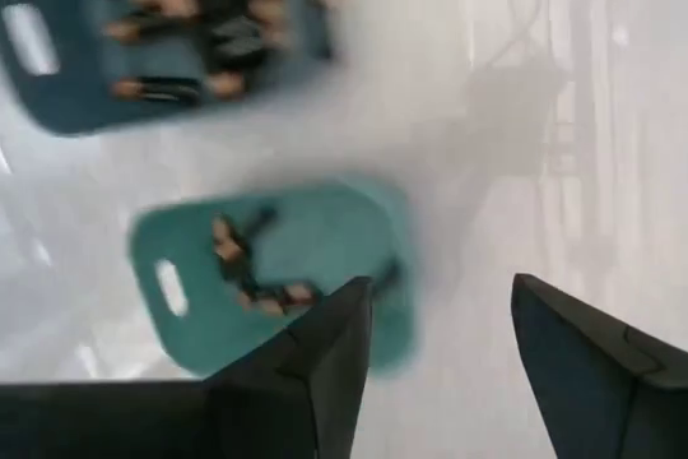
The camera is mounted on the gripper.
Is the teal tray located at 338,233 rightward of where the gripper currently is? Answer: no
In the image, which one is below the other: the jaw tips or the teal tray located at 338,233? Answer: the jaw tips
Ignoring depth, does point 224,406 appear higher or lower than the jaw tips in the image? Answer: lower
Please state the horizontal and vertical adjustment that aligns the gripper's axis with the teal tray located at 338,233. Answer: 0.053 metres to the left, then 0.041 metres down
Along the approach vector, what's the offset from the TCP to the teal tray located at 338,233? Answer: about 0.151 metres
